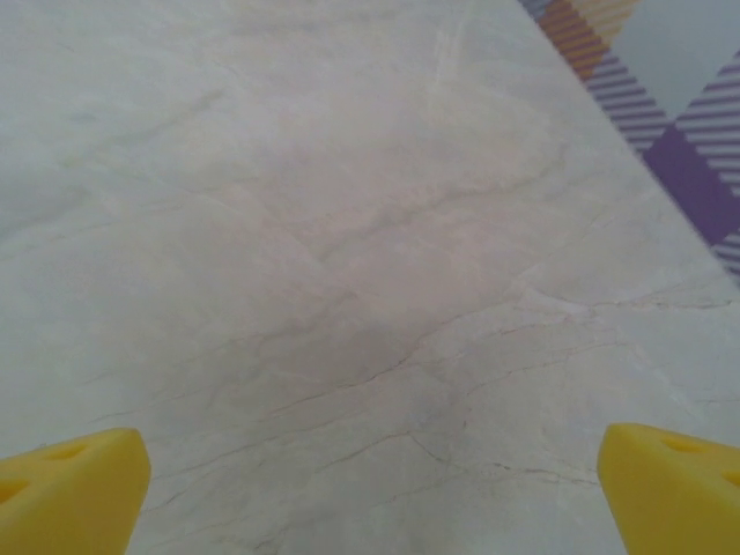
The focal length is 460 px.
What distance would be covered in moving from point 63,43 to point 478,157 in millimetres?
257

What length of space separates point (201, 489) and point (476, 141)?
23.1cm

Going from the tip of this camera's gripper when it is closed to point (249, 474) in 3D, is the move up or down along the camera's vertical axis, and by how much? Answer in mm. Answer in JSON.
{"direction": "down", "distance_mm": 37}

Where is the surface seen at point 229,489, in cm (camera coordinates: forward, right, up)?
(16.4, -4.9, -7.6)

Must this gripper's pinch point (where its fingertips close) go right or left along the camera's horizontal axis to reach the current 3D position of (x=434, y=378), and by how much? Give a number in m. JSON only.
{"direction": "right", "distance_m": 0.028}

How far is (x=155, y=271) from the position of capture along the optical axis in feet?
0.666

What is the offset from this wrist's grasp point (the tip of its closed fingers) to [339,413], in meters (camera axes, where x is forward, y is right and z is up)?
(0.090, -0.012, -0.019)

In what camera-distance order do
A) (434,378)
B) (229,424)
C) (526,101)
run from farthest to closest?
1. (526,101)
2. (434,378)
3. (229,424)

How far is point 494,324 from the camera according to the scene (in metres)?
0.212

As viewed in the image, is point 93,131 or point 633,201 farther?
point 633,201

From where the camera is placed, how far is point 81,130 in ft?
0.782

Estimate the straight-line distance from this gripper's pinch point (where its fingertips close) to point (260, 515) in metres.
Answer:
0.093

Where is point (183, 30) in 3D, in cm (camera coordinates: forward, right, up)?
(29.0, -11.7, 16.0)

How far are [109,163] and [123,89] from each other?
0.057 metres

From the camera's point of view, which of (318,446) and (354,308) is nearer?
(318,446)

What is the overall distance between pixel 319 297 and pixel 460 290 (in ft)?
0.222

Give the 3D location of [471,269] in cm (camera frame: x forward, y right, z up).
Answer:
(22.5, 5.3, 0.5)

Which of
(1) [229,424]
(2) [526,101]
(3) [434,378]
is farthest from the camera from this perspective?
(2) [526,101]

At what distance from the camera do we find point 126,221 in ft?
0.702

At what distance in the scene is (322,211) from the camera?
0.761 ft

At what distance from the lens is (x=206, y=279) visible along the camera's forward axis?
8.04 inches

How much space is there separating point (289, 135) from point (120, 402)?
161 mm

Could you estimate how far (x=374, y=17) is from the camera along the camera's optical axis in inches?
12.75

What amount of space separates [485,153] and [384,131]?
0.061m

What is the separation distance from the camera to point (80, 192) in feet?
0.717

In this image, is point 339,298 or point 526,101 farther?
point 526,101

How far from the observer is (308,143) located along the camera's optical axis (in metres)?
0.254
